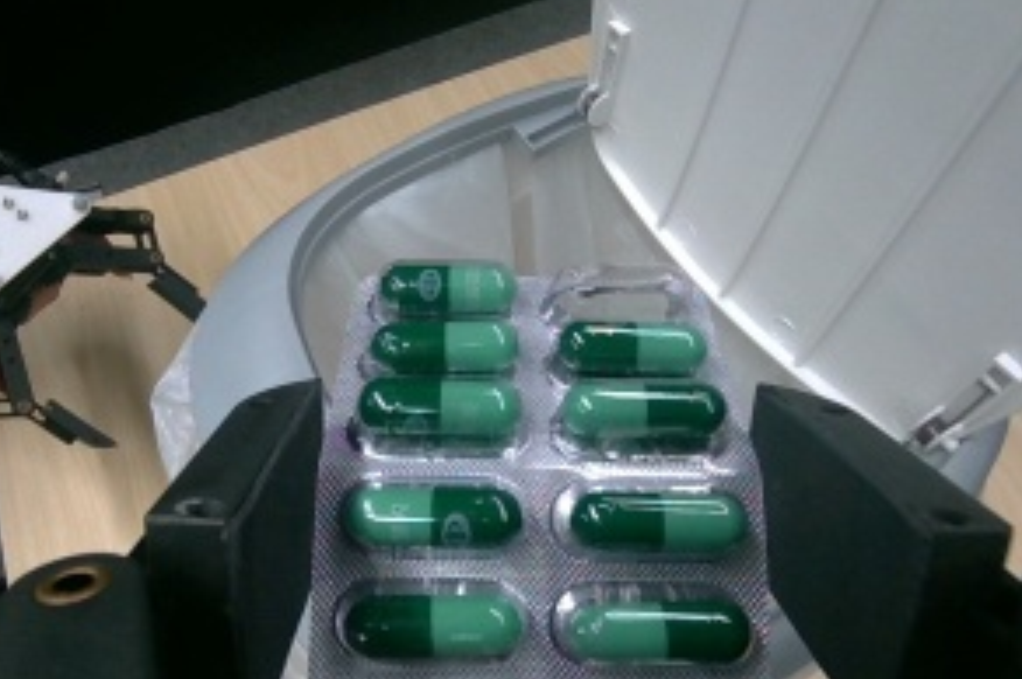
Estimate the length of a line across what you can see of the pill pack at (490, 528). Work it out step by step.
True size: about 4.9 cm
Endpoints: (316, 528), (761, 528)
Apparent size = 761 - 316 = 445 px
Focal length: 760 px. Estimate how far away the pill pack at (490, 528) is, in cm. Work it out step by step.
Distance = focal length * true size / apparent size = 760 * 4.9 / 445 = 8.4 cm
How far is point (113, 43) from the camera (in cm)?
121.8
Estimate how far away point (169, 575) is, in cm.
6.5
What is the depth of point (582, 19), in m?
1.553
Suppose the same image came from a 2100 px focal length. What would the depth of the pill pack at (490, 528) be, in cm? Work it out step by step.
Distance = focal length * true size / apparent size = 2100 * 4.9 / 445 = 23.1 cm
